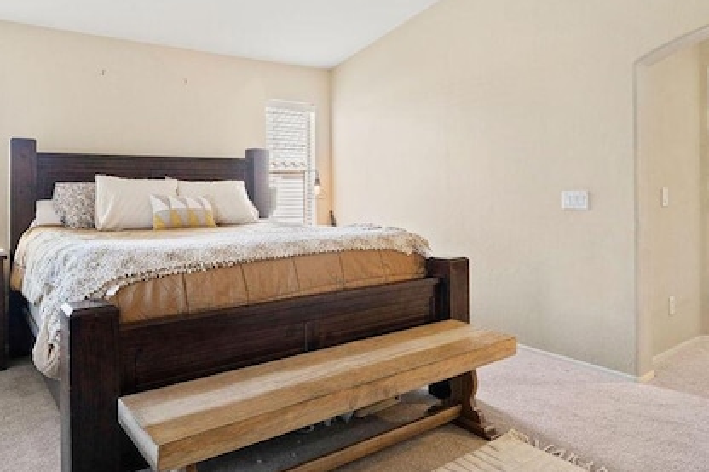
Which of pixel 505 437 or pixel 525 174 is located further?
pixel 525 174

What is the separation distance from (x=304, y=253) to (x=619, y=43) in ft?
8.20

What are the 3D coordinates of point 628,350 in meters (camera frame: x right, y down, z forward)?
(1.70, 0.70, 3.37)

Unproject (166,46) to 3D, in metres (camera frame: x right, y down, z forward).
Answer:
(-1.74, -1.75, 4.21)

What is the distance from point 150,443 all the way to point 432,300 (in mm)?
1755

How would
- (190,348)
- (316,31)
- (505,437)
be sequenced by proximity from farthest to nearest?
(316,31), (505,437), (190,348)

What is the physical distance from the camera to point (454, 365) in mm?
2253

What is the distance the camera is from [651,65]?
3286 millimetres

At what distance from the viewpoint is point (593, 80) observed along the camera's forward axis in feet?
11.1

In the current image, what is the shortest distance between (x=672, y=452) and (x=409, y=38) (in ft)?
11.8

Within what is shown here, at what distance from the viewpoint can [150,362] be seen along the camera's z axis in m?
1.83

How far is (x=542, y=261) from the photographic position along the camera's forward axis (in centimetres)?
375

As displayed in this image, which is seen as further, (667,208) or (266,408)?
(667,208)

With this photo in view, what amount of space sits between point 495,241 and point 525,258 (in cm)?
28

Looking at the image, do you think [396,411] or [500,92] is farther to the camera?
[500,92]

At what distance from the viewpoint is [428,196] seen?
451cm

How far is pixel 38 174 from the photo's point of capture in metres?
3.55

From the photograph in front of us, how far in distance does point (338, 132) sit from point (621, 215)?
9.91ft

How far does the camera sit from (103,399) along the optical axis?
167 centimetres

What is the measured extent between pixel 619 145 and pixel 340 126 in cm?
289

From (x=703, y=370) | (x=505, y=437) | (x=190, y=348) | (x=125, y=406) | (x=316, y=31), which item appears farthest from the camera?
(x=316, y=31)

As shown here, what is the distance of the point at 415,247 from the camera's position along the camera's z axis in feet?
9.29

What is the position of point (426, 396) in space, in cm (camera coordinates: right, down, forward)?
(40, 92, 298)
